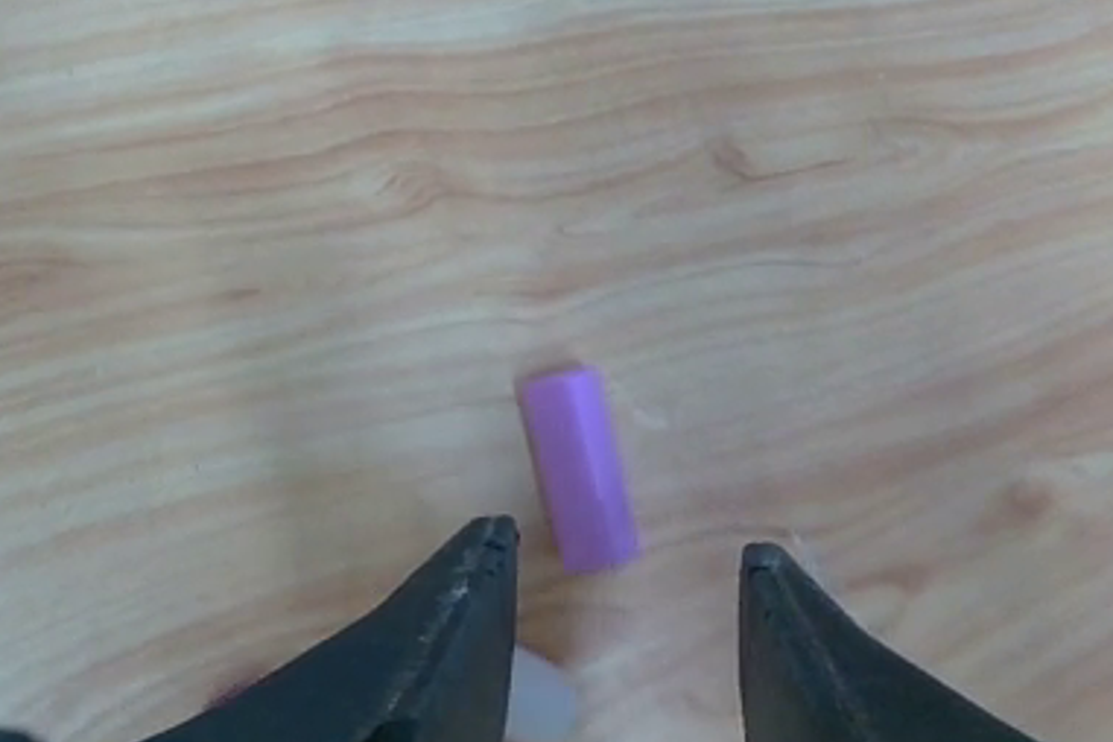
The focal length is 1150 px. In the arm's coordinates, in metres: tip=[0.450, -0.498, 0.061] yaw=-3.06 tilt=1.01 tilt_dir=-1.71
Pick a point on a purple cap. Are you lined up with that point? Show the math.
Purple cap: at (579, 465)
Spot straight below the gripper: (558, 552)
Offset right in the image ≈ 0.001 m
Offset up in the image ≈ 0.014 m
Image right, in the arm's axes = (cos(yaw), sin(yaw)) = (cos(-3.06), sin(-3.06)) = (-0.997, -0.082)
Image up, in the arm's axes = (-sin(yaw), cos(yaw)) = (0.082, -0.997)
Move = offset right * image right + offset up * image up = 0.001 * (-0.997, -0.082) + 0.014 * (0.082, -0.997) = (0.000, -0.014) m
New position = tip + move = (0.450, -0.498) + (0.000, -0.014) = (0.450, -0.512) m
Distance to move = sqrt(0.000^2 + (-0.014)^2) = 0.014 m
Lined up (within 0.02 m)? 0.014 < 0.02, so yes
